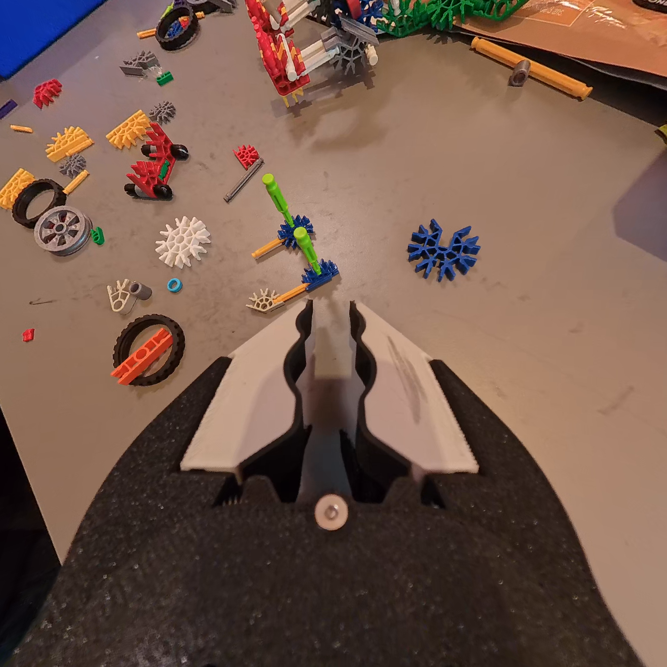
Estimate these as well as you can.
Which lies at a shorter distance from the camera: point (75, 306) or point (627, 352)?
point (627, 352)
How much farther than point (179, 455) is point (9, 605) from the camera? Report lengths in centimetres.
approx. 15.2 cm
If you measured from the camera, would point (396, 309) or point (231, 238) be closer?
point (396, 309)
